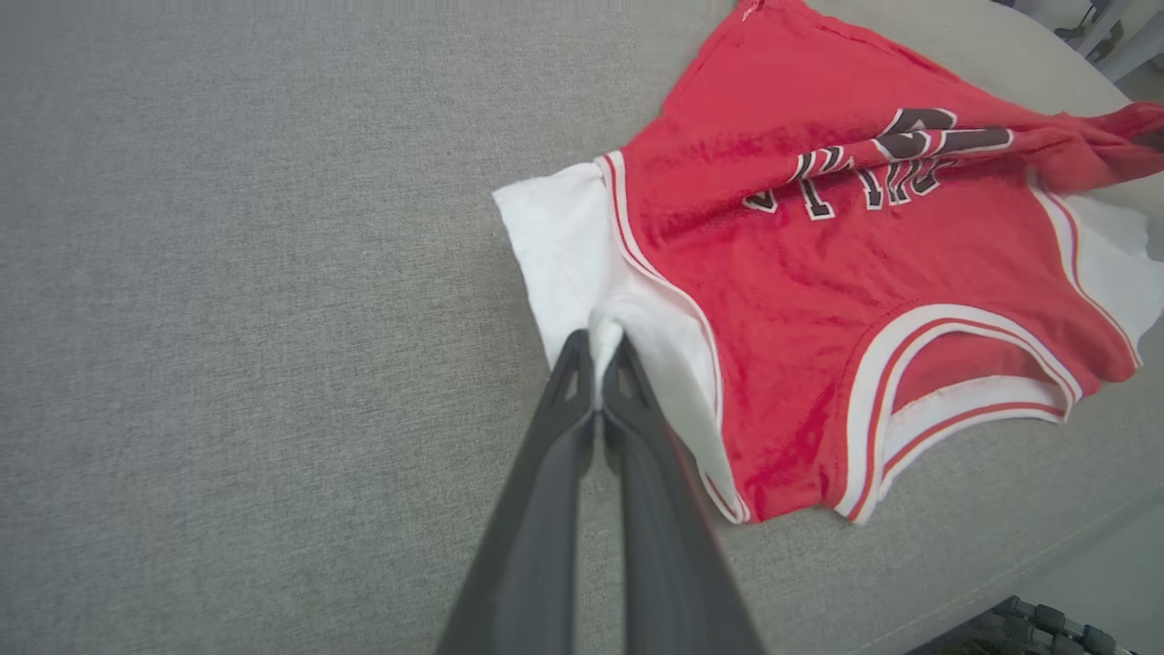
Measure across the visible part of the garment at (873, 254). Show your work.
Real size ≈ 27.0 cm
Opposite edges: (709, 39), (998, 418)
Apparent size = √((998 − 709)² + (418 − 39)²) = 477 px
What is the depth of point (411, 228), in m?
0.193
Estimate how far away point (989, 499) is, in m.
0.194
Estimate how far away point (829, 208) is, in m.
0.237
